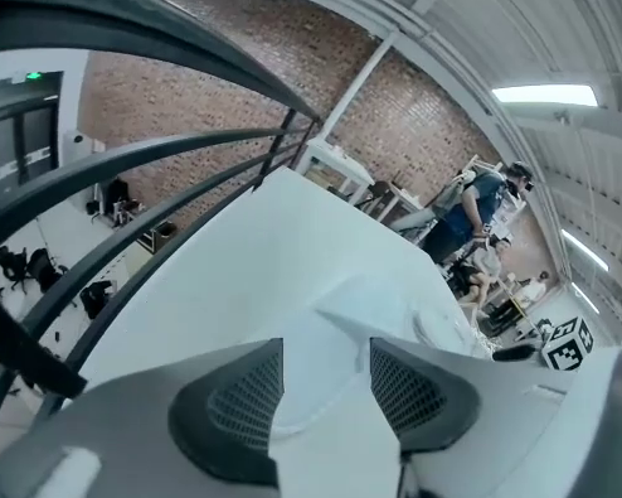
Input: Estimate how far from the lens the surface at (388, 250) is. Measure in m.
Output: I'd say 0.469 m.
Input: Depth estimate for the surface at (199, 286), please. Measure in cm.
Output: Estimated at 16.5 cm.
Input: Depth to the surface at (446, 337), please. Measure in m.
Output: The camera is 0.304 m from the surface at (446, 337).
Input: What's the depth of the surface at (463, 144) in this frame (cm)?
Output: Roughly 213.4 cm.
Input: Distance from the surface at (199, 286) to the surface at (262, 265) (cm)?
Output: Roughly 7.8 cm.
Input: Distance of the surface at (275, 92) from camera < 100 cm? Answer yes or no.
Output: yes
